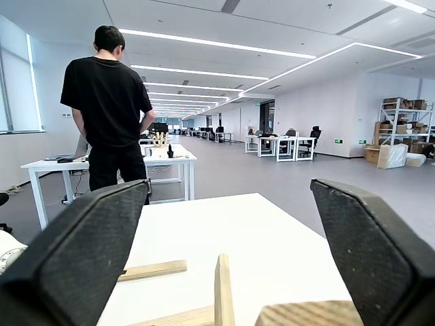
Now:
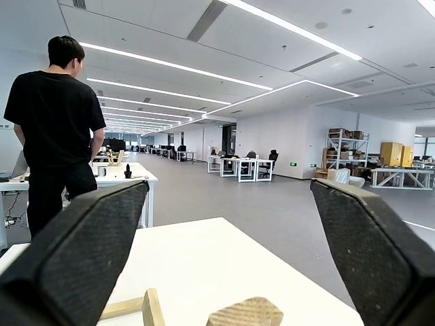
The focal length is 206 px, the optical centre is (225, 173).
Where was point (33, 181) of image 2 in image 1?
[92, 161]
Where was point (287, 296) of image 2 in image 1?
[323, 268]
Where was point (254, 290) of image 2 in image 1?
[288, 260]
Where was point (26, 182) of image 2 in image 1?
[87, 162]
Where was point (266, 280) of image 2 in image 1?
[301, 251]
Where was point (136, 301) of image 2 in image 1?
[174, 263]
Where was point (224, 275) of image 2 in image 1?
[258, 244]
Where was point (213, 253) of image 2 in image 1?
[248, 225]
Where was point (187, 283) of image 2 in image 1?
[221, 249]
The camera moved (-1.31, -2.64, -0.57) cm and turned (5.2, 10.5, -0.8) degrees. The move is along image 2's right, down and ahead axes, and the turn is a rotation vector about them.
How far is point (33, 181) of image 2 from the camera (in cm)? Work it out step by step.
Match in image 1: (92, 161)
Lens distortion: small
Corrected for the turn = (92, 161) rotated by (-5.2, -10.5, 0.8) degrees = (31, 177)
Parallax in y = 177 - 181 = -4 px, too small to triangulate
Depth ≈ 129.1 cm
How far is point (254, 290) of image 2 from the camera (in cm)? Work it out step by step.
Match in image 1: (288, 260)
Lens distortion: small
Corrected for the turn = (288, 260) rotated by (-5.2, -10.5, 0.8) degrees = (249, 280)
Parallax in y = 280 - 290 = -10 px
Pixels from centre = 280 - 173 = 107 px
Depth = (focal length × move down - pixels from centre × move ahead) / parallax = (206 × (-2.64) - 107 × (-0.57)) / (-10) = (-543.84 - (-60.99)) / (-10) = -482.85 / (-10) = 48.3 cm
